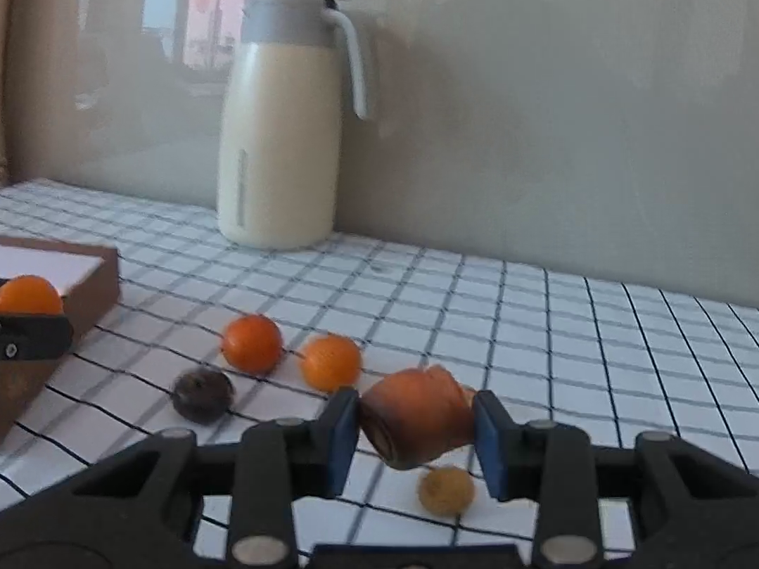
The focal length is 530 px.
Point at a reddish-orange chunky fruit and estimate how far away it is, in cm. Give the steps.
Location: (418, 416)
Edges: (400, 370), (438, 458)
Apparent span = sqrt((438 - 400)^2 + (458 - 370)^2) = 96 px
True span ≈ 2.6 cm
Distance from the camera = focal length * true span / apparent span = 530 * 2.6 / 96 = 14.4 cm
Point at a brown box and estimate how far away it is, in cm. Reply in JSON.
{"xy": [98, 284], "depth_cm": 35.8}
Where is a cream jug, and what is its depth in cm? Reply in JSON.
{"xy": [277, 150], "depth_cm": 50.9}
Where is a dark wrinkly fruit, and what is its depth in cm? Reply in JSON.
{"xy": [202, 393], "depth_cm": 28.3}
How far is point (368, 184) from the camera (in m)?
0.63
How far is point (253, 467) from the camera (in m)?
0.08
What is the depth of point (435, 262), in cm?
58.2
